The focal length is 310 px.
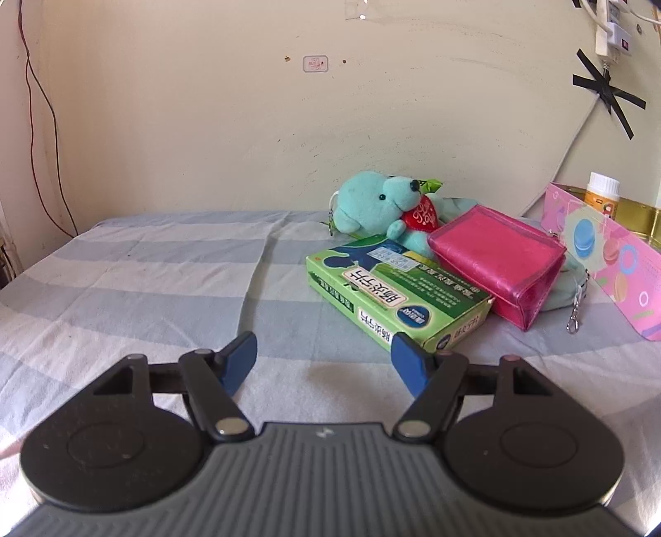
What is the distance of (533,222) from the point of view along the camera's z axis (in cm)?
41.0

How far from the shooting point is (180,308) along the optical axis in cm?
24.1

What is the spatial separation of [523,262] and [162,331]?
0.890ft

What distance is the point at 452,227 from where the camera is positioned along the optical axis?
0.241 meters

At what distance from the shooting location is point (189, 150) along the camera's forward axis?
43.2 cm

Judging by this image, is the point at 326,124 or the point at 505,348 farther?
the point at 326,124

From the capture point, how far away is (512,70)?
325 mm

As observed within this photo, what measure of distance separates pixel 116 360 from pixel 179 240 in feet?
0.724

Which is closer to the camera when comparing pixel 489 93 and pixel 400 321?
pixel 400 321

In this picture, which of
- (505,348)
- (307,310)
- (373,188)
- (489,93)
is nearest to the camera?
(505,348)

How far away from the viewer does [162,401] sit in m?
0.146

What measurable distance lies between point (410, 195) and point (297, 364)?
0.583ft

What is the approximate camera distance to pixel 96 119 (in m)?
0.400

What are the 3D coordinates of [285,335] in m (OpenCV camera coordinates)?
(-0.026, 0.048, 0.211)

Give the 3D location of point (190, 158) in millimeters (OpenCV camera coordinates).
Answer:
(-210, -172, 438)

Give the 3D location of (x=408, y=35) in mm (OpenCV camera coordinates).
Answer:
(118, -317, 325)

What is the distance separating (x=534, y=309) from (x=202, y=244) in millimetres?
352

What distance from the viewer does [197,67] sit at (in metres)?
0.365

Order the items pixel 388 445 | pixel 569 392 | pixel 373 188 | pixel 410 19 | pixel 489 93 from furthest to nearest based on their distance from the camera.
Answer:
pixel 489 93 > pixel 410 19 > pixel 373 188 > pixel 569 392 > pixel 388 445

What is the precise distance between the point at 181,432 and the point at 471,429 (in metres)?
0.064

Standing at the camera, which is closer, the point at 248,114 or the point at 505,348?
the point at 505,348

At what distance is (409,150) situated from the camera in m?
0.411

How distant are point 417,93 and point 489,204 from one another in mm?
208
